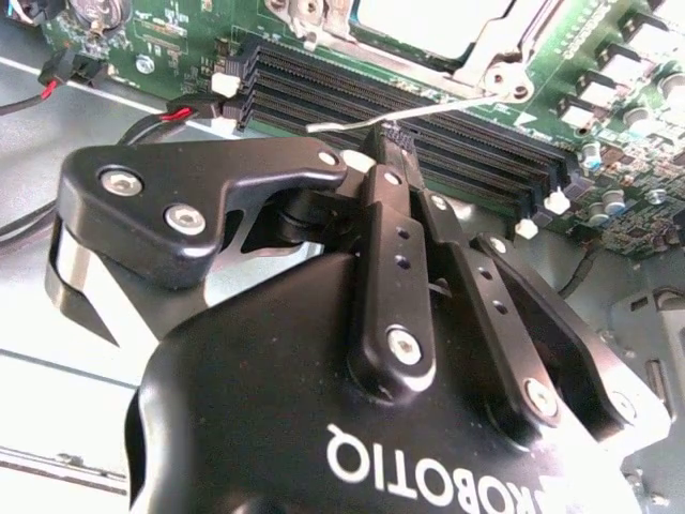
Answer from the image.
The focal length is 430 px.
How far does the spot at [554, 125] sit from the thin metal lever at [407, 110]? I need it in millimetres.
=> About 57 millimetres apart.
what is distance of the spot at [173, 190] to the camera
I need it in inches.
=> It's about 3.3 inches away.
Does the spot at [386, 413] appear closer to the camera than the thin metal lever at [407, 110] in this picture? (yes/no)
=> Yes
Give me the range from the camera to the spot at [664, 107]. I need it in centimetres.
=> The camera is 14.8 centimetres from the spot at [664, 107].
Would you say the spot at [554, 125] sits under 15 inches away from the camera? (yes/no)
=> Yes
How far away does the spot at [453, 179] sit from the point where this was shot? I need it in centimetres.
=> I'd estimate 18.7 centimetres.
